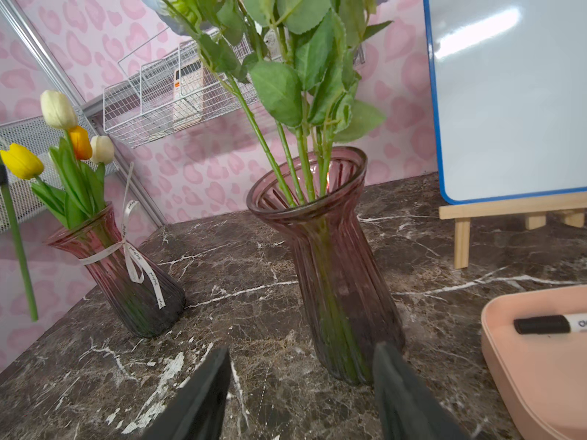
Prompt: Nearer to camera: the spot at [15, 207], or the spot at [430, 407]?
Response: the spot at [430, 407]

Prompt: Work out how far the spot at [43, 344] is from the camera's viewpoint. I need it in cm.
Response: 56.1 centimeters

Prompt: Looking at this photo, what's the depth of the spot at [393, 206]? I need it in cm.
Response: 49.2 centimeters

